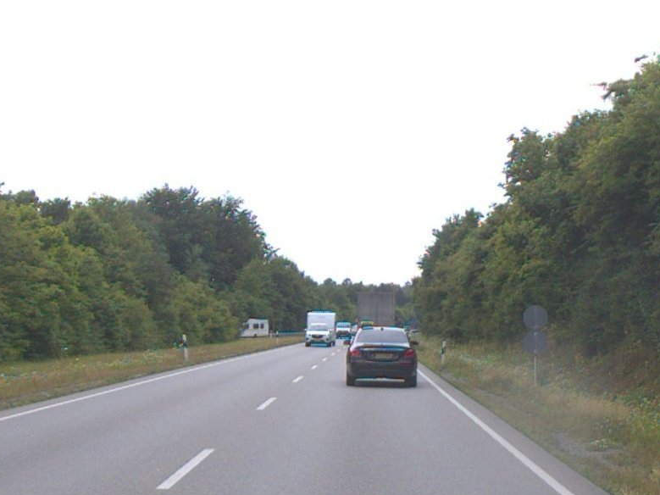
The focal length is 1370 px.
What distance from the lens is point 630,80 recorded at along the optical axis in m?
36.6

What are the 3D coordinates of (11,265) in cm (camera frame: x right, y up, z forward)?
(-1636, -91, 7111)

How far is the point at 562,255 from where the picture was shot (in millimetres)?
47837

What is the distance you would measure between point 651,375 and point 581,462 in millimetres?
18826

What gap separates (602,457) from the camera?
50.8ft

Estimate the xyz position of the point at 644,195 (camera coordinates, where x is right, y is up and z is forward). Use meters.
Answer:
(7.61, 1.21, 32.98)

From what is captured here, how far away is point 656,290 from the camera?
117ft

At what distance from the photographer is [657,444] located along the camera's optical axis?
692 inches

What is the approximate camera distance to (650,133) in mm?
33041

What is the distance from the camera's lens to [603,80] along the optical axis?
125ft

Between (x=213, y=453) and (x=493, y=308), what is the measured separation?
5932cm

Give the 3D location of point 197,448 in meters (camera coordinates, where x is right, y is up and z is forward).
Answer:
(-1.63, -2.37, 16.89)

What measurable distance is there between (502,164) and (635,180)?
4620cm

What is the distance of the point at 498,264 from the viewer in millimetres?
70783

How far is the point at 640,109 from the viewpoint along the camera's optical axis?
1270 inches

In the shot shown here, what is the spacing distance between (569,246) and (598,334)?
349cm
